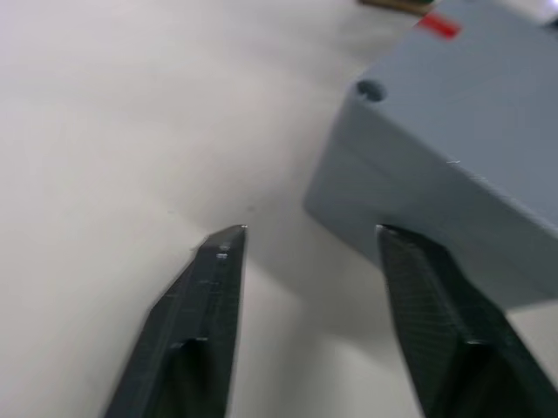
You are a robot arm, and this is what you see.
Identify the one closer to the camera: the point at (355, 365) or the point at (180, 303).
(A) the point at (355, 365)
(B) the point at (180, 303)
(B)
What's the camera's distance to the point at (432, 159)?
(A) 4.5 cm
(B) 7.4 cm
(B)
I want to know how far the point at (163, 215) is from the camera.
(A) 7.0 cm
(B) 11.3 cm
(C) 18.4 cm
(B)
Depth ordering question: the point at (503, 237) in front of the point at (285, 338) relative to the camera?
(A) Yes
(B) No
(A)
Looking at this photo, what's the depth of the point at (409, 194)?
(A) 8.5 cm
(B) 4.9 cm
(A)
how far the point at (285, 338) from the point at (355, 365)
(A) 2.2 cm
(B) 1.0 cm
(A)
